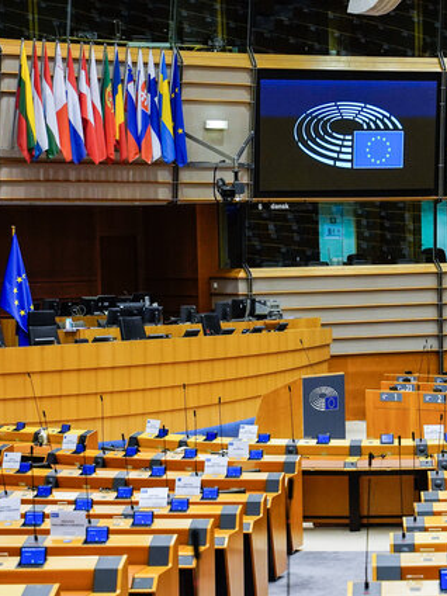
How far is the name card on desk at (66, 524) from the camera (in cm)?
843.8
